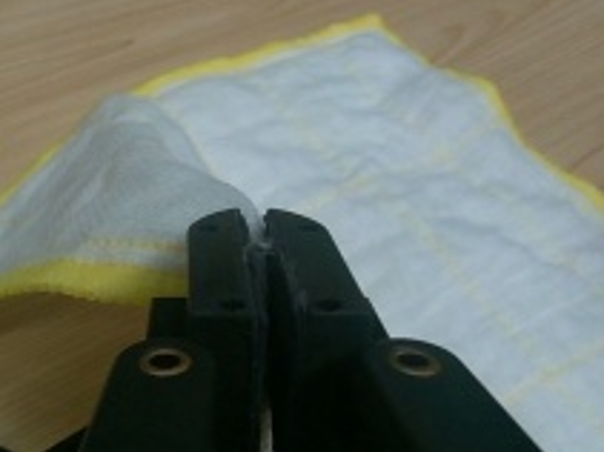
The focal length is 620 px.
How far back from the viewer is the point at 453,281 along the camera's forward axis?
223 mm

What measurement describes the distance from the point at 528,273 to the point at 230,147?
116mm

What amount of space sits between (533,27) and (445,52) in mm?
70

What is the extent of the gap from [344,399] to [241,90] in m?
0.20

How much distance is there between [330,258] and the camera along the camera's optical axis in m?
0.10

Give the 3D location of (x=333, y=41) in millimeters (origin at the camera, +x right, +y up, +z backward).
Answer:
(14, 88, -307)

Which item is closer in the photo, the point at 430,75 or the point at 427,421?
the point at 427,421

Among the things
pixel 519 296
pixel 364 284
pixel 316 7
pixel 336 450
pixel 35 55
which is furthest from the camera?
pixel 316 7

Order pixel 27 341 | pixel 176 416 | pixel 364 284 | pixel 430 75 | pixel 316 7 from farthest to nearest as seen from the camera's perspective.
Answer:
pixel 316 7 > pixel 430 75 > pixel 364 284 > pixel 27 341 > pixel 176 416

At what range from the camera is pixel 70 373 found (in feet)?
0.55

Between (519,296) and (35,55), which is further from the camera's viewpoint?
(35,55)

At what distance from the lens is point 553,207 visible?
0.27 m

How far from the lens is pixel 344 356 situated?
0.08m

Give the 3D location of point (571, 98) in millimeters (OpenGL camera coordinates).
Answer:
(127, 61, -328)

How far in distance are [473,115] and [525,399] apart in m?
0.13

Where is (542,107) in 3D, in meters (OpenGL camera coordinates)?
(0.111, 0.056, -0.317)

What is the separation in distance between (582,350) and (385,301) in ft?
0.23

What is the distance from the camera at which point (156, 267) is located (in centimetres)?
12.4

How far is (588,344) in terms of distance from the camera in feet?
0.74

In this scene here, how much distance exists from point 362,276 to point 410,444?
14.8cm

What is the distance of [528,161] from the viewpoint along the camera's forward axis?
28.0 centimetres

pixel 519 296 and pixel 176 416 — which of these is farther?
pixel 519 296

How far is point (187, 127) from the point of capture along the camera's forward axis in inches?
9.29
